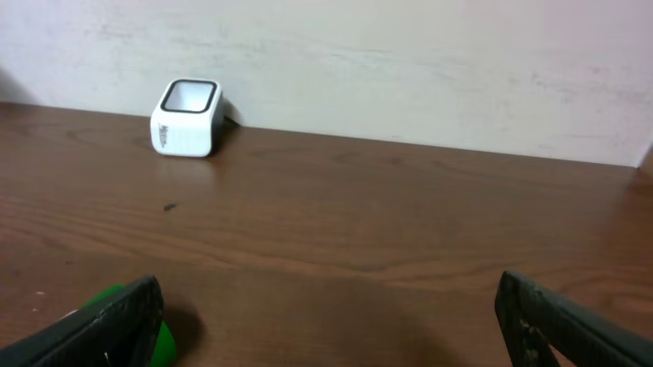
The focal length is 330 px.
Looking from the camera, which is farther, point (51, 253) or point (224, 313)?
point (51, 253)

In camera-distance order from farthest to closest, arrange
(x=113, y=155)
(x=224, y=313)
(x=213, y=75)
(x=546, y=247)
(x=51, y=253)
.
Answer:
(x=213, y=75) → (x=113, y=155) → (x=546, y=247) → (x=51, y=253) → (x=224, y=313)

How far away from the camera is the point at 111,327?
0.073 meters

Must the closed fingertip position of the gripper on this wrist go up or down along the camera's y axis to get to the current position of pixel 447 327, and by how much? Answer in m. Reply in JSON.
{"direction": "down", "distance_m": 0.090}

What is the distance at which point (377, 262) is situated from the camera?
342 mm

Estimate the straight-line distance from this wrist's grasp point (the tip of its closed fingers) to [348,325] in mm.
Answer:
200

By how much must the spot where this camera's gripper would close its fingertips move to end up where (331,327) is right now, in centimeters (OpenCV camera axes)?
(0.6, 8.5, 17.7)

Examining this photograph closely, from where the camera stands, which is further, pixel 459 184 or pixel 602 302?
pixel 459 184

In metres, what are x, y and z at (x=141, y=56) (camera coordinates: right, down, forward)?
(-0.314, -0.217, 0.566)

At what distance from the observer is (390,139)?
0.608 m

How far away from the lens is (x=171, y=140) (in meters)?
0.481

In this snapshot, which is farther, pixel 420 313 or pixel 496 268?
pixel 496 268

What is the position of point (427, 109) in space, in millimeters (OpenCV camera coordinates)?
(180, -126, 574)

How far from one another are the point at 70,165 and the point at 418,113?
54.0cm

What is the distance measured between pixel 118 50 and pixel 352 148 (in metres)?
0.435

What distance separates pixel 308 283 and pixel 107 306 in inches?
9.80

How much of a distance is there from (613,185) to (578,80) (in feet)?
0.600

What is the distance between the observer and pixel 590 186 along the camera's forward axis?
20.83 inches

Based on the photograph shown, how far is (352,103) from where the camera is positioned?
1.900ft

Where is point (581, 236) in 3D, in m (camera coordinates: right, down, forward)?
(0.323, 0.068, 0.412)

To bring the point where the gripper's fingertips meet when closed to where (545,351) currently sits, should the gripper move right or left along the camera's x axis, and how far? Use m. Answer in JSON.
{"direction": "right", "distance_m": 0.055}

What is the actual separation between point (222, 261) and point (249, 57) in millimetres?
368

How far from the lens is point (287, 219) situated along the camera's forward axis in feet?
1.279

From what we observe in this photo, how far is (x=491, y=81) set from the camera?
542 millimetres

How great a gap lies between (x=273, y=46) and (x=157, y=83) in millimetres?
224

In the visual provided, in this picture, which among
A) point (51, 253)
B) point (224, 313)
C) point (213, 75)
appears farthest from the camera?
point (213, 75)

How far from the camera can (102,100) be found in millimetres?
613
